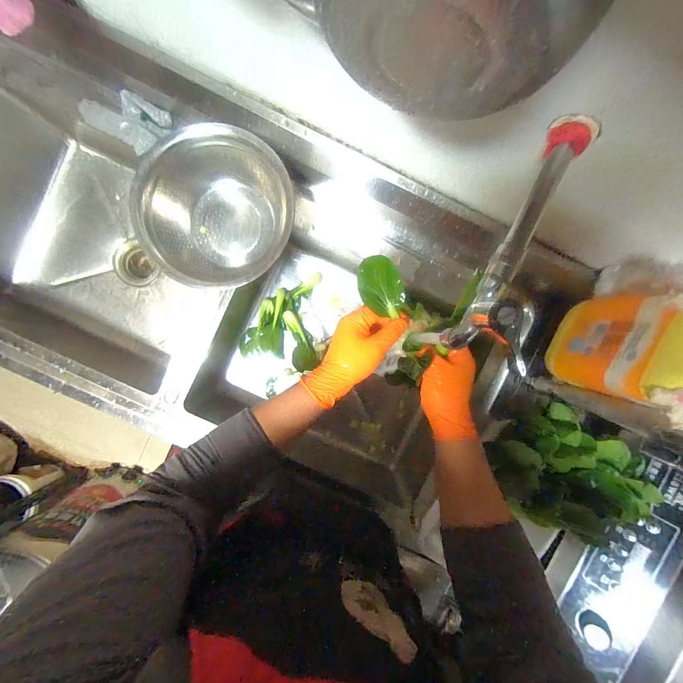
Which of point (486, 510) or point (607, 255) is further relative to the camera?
point (607, 255)

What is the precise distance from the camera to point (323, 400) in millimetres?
380

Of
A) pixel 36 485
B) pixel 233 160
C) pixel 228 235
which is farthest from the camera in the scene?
pixel 36 485

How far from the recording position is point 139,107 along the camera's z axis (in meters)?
0.54

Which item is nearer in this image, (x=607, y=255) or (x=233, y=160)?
(x=607, y=255)

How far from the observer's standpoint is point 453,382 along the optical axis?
1.368ft

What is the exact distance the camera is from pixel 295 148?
0.48 metres

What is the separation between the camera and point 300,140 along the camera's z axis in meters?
0.47

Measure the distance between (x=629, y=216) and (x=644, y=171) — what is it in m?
0.06

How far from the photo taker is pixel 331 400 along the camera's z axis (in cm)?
38.7

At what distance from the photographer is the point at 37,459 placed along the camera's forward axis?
4.549 ft

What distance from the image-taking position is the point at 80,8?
1.434 ft

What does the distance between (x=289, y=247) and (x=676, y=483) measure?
2.797 feet

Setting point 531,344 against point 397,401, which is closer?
point 531,344

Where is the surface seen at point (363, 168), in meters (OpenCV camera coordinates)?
(0.034, -0.271, 0.481)

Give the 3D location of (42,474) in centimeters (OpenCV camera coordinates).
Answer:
(-121.6, 54.1, 124.9)

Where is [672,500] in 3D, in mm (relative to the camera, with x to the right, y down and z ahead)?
(540, 260, 501)

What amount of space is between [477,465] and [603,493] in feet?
0.92

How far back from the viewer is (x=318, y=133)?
0.47 metres

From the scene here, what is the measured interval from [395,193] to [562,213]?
28.5 centimetres

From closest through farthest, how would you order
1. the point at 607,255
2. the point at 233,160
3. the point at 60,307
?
the point at 607,255 → the point at 233,160 → the point at 60,307

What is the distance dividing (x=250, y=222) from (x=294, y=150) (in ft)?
0.52

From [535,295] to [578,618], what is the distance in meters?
0.56
